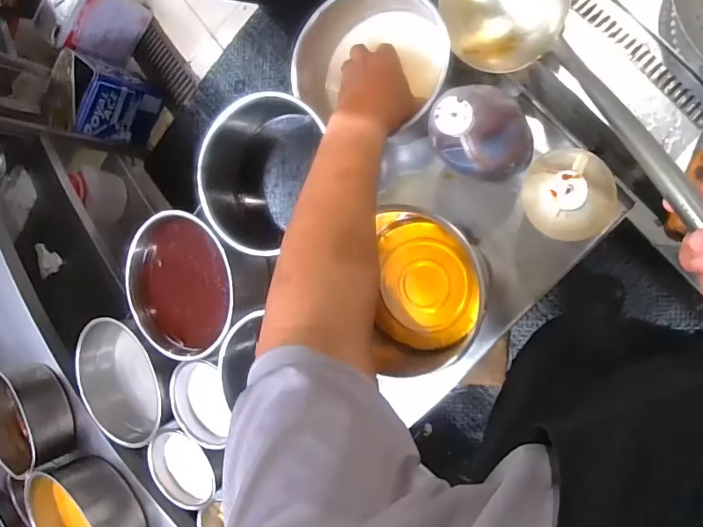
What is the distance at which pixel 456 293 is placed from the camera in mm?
643

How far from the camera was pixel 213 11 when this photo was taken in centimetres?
164.5

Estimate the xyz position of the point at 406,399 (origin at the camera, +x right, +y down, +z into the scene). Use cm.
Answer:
(6.5, 17.1, 67.1)

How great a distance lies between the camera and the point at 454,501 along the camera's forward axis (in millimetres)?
269

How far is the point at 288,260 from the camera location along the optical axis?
41.9cm

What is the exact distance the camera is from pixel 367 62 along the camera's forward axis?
1.822 ft

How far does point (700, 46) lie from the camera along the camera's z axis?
49.8cm

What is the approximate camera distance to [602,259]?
128.6cm

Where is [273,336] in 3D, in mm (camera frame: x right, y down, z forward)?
(-58, 51, 386)

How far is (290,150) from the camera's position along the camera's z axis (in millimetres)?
679

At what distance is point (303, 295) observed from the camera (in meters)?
0.40

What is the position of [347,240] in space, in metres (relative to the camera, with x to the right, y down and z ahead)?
(-0.003, -0.018, 0.420)

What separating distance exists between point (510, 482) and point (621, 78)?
1.782ft
